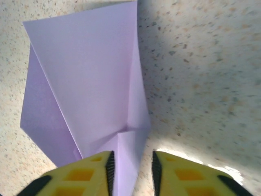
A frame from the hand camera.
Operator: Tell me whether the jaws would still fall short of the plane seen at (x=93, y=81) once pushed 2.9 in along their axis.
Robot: no
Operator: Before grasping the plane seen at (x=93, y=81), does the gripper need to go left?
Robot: yes
